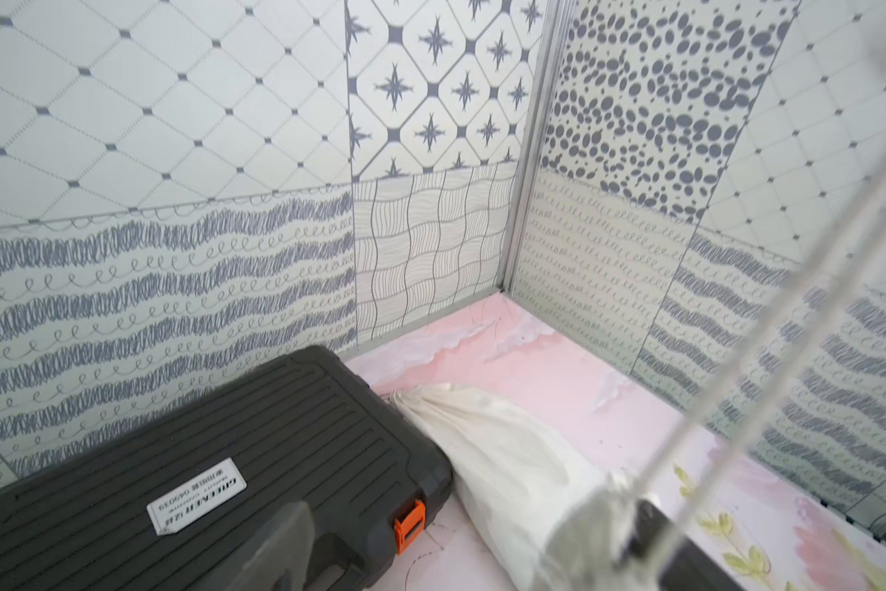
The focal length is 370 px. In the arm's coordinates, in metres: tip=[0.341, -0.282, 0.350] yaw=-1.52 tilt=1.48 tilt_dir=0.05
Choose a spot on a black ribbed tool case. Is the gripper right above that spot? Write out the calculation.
Black ribbed tool case: pixel (173, 476)
Going straight down, the gripper lands: below the picture
Error right in the picture: about -0.262 m
Error up in the picture: about 0.170 m
Picture right, in the arm's axes = (cos(yaw), sin(yaw)) = (cos(-1.52), sin(-1.52)) = (0.051, -0.999)
Picture up, in the arm's axes = (-sin(yaw), cos(yaw)) = (0.999, 0.051)
Move = error right * picture right + error up * picture up = -0.262 * (0.051, -0.999) + 0.170 * (0.999, 0.051) = (0.156, 0.270) m
Goal = tip + move = (0.341, -0.282) + (0.156, 0.270) = (0.497, -0.012) m
Distance to move = sqrt(0.156^2 + 0.270^2) = 0.312 m
Lined up (within 0.02 m)? 0.312 >= 0.02, so no
